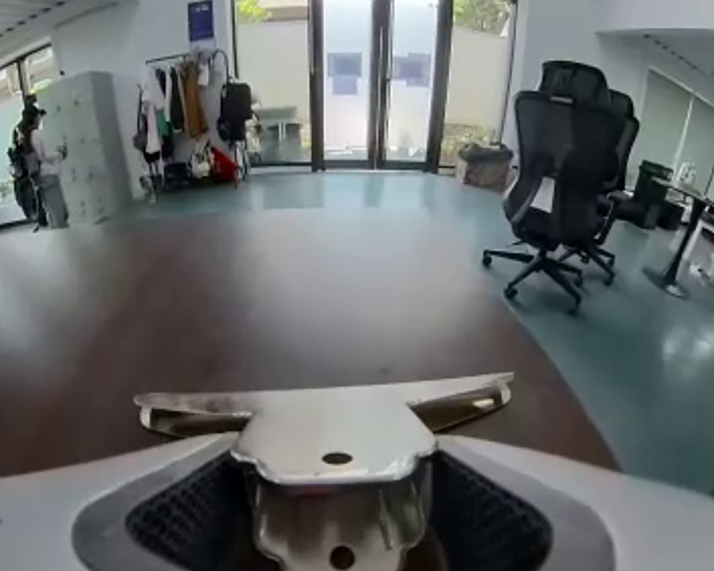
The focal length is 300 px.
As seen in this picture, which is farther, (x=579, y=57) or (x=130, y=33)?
(x=579, y=57)

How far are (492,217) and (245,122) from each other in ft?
8.71

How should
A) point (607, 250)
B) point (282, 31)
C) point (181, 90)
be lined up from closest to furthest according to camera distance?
1. point (607, 250)
2. point (181, 90)
3. point (282, 31)

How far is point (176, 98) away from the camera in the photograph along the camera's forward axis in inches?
97.45

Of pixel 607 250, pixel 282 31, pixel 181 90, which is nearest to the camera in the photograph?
pixel 607 250

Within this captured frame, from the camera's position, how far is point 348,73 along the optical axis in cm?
317.4

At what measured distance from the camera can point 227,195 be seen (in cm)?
287.1

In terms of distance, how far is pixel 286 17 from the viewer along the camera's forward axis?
2713mm

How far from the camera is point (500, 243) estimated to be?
2.10 metres

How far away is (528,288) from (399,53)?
315.0 centimetres

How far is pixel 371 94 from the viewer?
3334 millimetres

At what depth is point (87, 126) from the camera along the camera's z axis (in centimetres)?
238.7

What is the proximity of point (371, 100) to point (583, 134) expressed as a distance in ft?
9.66

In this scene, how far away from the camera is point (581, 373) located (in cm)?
106.7

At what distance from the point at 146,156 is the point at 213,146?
2.554 feet

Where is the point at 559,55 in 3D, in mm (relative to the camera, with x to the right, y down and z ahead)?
(2559, -2848, 2922)

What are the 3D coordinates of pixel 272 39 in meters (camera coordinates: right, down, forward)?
(-0.922, -2.788, 2.829)

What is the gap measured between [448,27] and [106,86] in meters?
3.98

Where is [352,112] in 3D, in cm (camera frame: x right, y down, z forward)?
(-3.0, -210.9, 343.8)

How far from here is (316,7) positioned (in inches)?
105.85

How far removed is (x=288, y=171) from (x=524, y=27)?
11.302 ft

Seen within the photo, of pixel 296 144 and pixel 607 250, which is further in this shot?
pixel 296 144

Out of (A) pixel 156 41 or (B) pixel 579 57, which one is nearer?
(A) pixel 156 41
